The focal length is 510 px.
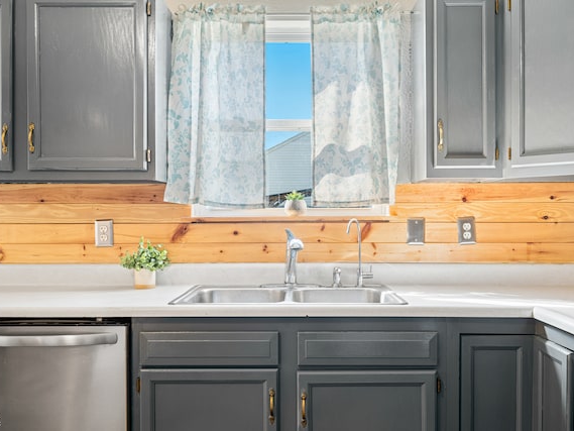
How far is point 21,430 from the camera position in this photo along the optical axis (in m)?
1.77

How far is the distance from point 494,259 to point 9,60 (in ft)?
7.42

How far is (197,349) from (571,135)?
154 cm

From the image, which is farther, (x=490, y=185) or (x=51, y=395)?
(x=490, y=185)

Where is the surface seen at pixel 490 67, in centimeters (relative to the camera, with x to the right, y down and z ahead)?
(84, -61, 207)

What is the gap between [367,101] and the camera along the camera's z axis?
2.28m

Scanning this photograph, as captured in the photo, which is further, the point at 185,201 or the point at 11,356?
the point at 185,201

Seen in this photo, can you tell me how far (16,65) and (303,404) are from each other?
1.73m

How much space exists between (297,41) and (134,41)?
79cm

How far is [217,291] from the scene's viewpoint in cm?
226

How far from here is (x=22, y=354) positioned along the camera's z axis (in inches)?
69.3

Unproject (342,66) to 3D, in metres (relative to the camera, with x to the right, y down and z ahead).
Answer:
(0.25, -0.67, 2.28)

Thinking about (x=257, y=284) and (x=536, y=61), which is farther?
(x=257, y=284)

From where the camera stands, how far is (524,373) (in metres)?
1.75

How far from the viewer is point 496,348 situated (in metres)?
1.76

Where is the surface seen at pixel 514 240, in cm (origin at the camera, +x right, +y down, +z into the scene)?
(106, 12, 235)

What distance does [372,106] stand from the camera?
227cm

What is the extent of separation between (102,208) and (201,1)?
106 centimetres

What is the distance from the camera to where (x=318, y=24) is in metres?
2.28

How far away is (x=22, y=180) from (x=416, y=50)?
68.9 inches

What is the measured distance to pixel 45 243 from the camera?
2409 millimetres
